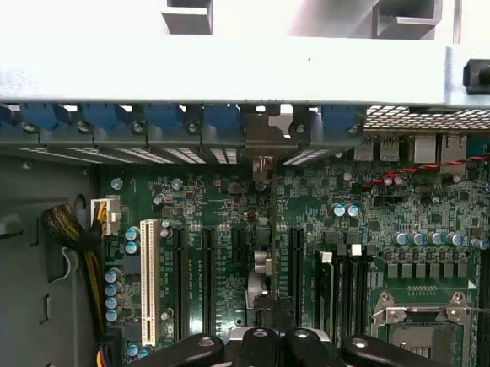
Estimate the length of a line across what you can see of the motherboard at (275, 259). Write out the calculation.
Physical span ≈ 27.7 cm
Opposite edges: (105, 255), (483, 265)
Apparent span = √((483 − 105)² + (265 − 255)²) = 378 px
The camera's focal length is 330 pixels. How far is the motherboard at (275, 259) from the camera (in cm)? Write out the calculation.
Depth = focal length × physical span / apparent span = 330 × 27.7 / 378 = 24.2 cm
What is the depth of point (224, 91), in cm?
8.5
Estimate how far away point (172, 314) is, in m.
0.236
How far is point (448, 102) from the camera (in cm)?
8.8
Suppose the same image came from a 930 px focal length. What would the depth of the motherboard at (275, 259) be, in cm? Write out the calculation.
Depth = focal length × physical span / apparent span = 930 × 27.7 / 378 = 68.2 cm
